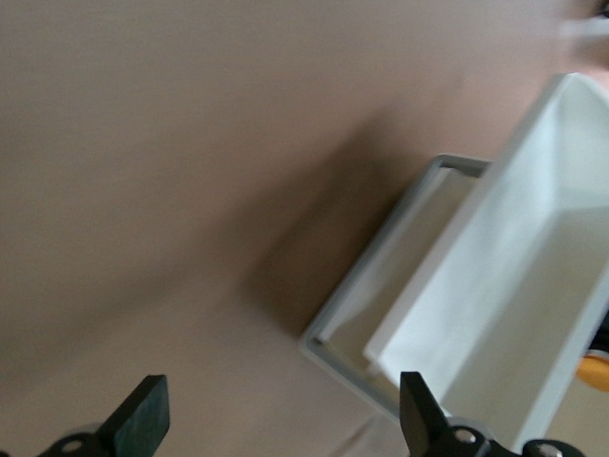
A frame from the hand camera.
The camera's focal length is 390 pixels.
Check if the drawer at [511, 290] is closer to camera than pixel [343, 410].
yes
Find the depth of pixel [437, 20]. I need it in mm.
around 403 millimetres
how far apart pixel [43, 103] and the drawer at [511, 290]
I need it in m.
around 0.375 metres
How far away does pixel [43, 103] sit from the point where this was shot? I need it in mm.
around 213 millimetres
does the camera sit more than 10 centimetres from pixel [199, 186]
yes
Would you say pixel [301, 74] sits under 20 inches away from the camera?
yes
